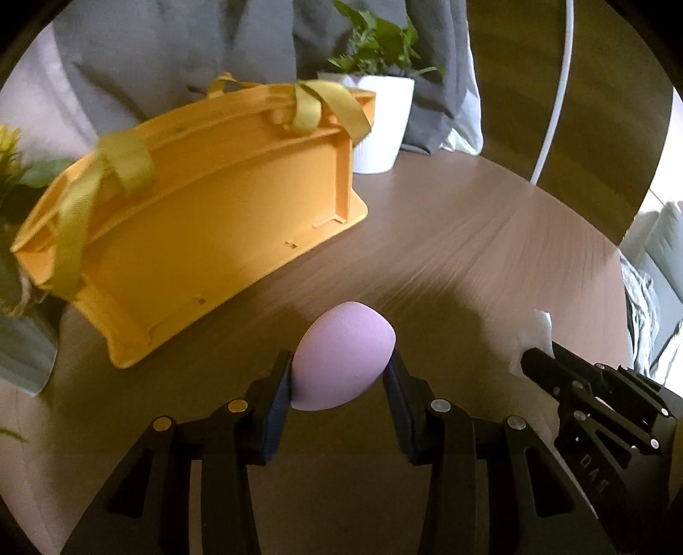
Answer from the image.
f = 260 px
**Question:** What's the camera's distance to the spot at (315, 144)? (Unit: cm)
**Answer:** 18

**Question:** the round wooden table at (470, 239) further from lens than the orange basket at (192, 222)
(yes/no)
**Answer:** yes

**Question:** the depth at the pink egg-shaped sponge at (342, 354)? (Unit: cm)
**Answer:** 10

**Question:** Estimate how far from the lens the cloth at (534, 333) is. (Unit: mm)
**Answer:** 137

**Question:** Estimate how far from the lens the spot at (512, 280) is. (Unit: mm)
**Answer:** 233

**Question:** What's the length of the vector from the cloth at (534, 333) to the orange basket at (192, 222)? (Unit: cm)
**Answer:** 23

